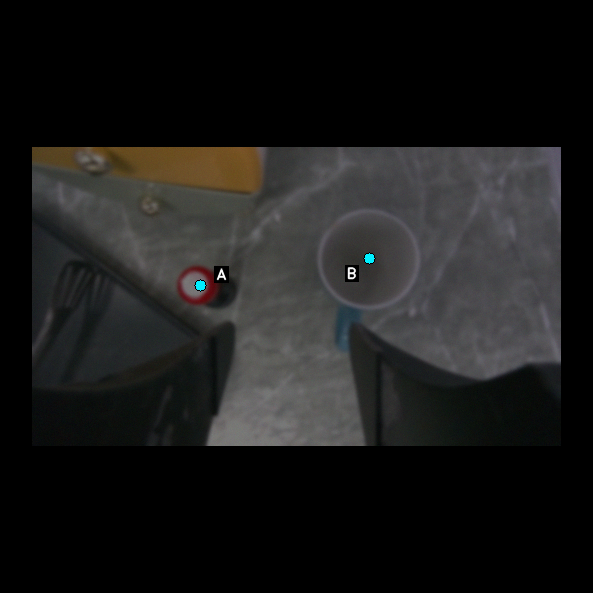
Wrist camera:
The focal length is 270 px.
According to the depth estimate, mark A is 10 in from the camera.
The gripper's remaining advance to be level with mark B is 6 in.
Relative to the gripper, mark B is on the right.
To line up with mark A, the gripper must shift left.
